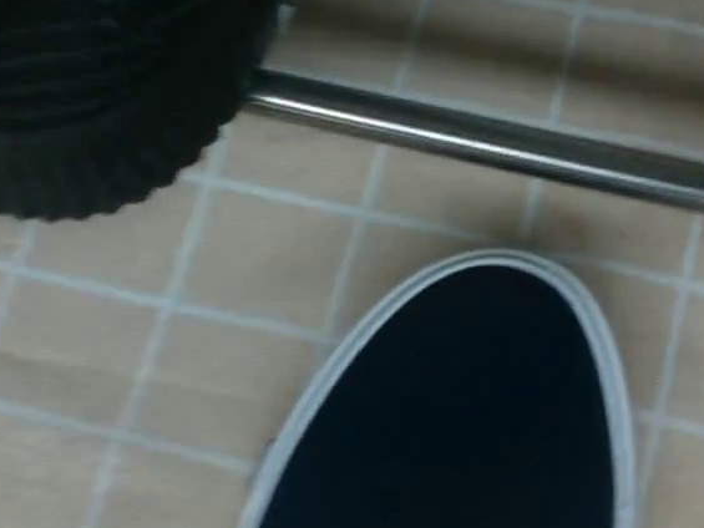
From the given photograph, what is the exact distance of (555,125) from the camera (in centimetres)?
33.4

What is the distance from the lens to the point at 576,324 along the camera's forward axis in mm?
281

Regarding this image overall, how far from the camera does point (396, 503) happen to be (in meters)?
0.273

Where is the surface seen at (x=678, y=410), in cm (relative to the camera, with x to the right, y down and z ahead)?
(9.0, 4.0, 30.8)

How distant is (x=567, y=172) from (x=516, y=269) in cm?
5.5

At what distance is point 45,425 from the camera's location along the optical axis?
0.337 m

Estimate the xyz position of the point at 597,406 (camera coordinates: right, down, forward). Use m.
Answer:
(0.060, 0.035, 0.275)

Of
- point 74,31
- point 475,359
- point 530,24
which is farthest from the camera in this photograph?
point 530,24

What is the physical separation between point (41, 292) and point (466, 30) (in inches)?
6.05

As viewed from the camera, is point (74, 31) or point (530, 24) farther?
point (530, 24)

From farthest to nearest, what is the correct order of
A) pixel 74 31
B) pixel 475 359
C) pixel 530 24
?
pixel 530 24 > pixel 475 359 > pixel 74 31

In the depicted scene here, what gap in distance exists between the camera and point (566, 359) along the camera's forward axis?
10.95 inches

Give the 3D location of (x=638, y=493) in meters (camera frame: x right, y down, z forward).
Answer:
(0.077, 0.062, 0.303)

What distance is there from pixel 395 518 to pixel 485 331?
0.168 ft

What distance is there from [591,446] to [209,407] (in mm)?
117

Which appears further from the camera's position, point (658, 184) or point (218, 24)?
point (658, 184)

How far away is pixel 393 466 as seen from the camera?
27.6cm

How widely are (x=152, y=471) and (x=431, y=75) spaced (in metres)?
0.144

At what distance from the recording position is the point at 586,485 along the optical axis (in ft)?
0.890

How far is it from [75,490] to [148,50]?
154 mm

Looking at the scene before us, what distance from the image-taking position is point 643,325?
316 millimetres

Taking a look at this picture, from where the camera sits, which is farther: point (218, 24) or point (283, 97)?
point (283, 97)

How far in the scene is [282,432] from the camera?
11.69 inches
